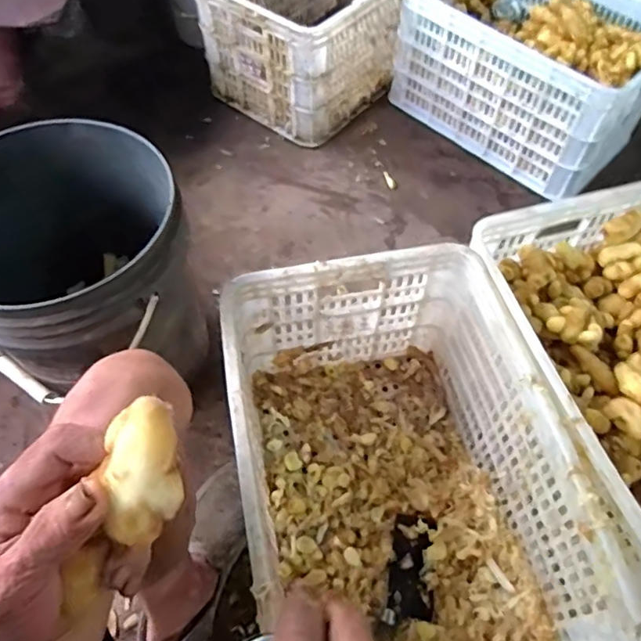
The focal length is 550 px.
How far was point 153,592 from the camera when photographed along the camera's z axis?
62.8 cm

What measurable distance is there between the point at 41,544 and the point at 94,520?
0.083 ft

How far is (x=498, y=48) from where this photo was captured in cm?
108.5

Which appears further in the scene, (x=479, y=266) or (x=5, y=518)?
(x=479, y=266)

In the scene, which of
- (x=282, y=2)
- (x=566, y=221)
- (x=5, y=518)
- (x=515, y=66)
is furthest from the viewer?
(x=282, y=2)

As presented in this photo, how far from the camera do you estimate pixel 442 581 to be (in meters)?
0.762

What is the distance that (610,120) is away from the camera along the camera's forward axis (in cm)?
105.1

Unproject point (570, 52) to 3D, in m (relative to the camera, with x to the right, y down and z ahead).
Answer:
(0.534, -0.573, 1.149)

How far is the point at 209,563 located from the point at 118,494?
1.668 feet

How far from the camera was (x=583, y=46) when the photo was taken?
1.134 meters

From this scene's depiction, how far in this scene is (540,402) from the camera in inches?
25.35

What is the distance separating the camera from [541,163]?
1.179 m

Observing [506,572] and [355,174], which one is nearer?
[506,572]

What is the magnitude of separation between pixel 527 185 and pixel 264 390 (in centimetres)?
75.5

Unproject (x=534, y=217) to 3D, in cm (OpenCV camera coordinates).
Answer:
(31.8, -15.4, 81.1)

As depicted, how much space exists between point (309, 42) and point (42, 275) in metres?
0.656

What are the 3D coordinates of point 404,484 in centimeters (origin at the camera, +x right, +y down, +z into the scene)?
(12.8, 24.8, 84.5)

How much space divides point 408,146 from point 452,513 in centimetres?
85.2

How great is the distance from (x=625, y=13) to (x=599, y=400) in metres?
0.953

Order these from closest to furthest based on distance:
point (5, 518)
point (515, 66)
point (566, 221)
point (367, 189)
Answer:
1. point (5, 518)
2. point (566, 221)
3. point (515, 66)
4. point (367, 189)

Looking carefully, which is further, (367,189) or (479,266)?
(367,189)

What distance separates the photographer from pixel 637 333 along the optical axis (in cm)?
82.2

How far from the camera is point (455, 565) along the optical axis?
0.771 meters
